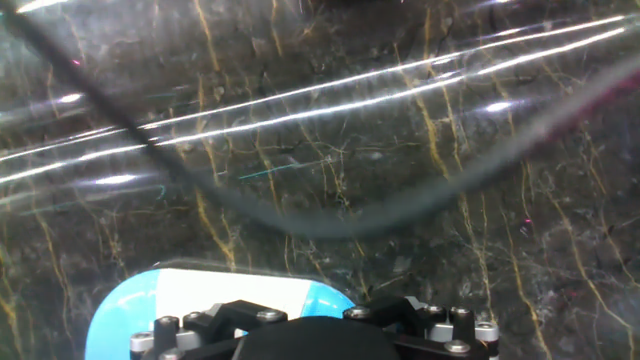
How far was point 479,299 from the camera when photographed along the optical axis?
0.878 ft

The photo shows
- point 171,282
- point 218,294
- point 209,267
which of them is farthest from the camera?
point 209,267

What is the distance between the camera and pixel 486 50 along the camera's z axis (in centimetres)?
26.8

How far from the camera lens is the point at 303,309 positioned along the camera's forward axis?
220mm

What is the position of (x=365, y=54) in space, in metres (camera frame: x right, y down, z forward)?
(0.026, -0.074, 0.274)

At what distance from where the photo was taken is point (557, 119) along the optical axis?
263 millimetres

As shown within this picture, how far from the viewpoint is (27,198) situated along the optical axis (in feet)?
0.936

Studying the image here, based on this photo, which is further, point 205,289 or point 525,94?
point 525,94

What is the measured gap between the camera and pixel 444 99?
26.7 centimetres

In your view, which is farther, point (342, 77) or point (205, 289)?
point (342, 77)

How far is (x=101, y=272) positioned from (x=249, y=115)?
135 mm

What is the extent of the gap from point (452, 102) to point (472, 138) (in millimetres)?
24

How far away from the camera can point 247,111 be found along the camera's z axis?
10.88 inches

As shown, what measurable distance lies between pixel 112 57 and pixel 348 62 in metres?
0.147

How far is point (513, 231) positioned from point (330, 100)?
13.3 centimetres

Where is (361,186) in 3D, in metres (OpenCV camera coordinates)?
(0.023, 0.006, 0.271)

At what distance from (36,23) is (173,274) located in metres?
0.182

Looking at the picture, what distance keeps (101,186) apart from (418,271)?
20.2 centimetres

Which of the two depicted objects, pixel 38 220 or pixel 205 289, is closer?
pixel 205 289

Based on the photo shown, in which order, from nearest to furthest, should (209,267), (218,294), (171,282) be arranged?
(218,294) → (171,282) → (209,267)

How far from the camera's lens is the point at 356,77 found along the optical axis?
0.273 metres

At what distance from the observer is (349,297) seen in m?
0.274

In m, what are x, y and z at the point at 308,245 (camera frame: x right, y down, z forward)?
(-0.009, 0.042, 0.275)
